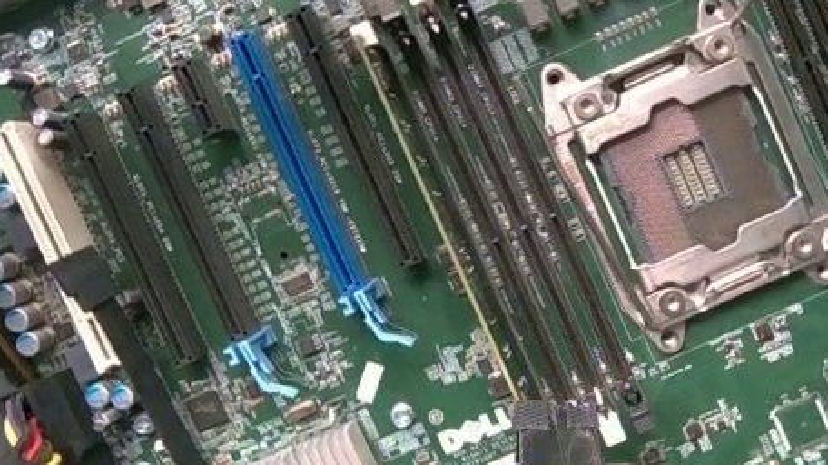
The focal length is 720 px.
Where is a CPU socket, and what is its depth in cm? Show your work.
Position in the image: (681, 148)
Edge pixels: (641, 59), (743, 293)
Apparent span = √((743 − 641)² + (293 − 59)²) = 255 px
True span ≈ 8.3 cm
Distance from the camera = focal length × true span / apparent span = 720 × 8.3 / 255 = 23.4 cm
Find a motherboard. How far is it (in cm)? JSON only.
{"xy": [434, 142], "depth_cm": 23.5}
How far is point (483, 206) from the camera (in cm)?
23.1
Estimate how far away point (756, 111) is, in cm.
23.1
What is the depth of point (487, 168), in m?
0.234
